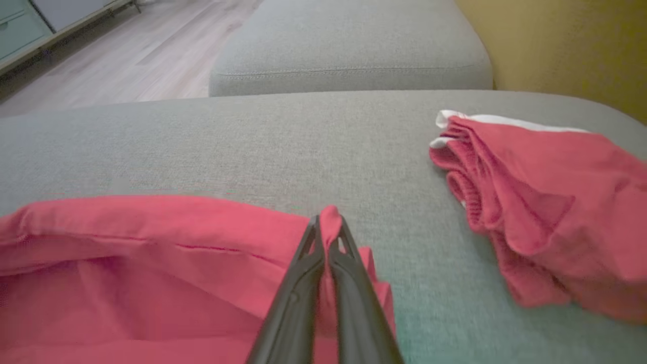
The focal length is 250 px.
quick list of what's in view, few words red cloths, grey upholstered seat, yellow upholstery, wood-look floor, part of a cabinet, gripper
Work out how far the spot at pixel <454, 284> is from the camera's viewpoint. 15.0 centimeters
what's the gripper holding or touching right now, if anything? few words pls a pinch of red fabric
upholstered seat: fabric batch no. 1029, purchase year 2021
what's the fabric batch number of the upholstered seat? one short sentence The seat's fabric batch number is 1029.
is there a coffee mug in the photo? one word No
Pick the nearer of the spot at pixel <49, 80> and the spot at pixel <590, 314>. The spot at pixel <590, 314>
How far away does the bunched red cloth @ <546, 192> sit from the point where this was shot? 11.3 centimeters
How far away does the grey cushion @ <253, 147> sit from the point where this was shot? 24.0 centimeters
